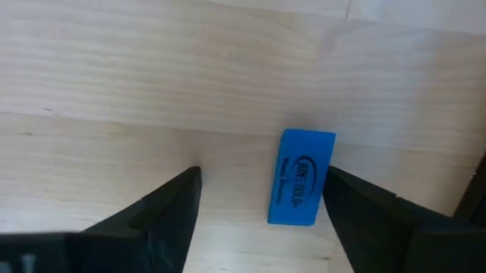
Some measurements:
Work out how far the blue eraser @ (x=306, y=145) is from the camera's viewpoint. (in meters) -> 0.094 meters
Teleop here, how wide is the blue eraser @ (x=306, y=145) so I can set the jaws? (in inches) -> 0.8 inches
